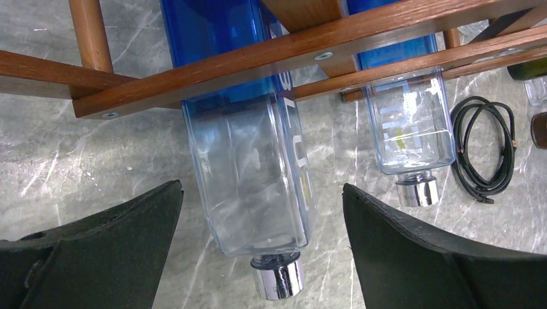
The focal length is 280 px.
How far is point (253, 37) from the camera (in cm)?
14.4
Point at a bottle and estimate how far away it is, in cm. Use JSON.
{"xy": [242, 119], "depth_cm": 15.6}
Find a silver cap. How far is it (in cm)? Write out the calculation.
Pixel: (418, 193)
Edge pixels: (399, 196), (437, 190)
Span in the image = √((437 − 399)² + (196 − 190)²) = 38 px
Actual span ≈ 3.2 cm
Depth = focal length × actual span / span in the image = 280 × 3.2 / 38 = 23.6 cm
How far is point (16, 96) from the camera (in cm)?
18.3
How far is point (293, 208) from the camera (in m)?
0.156
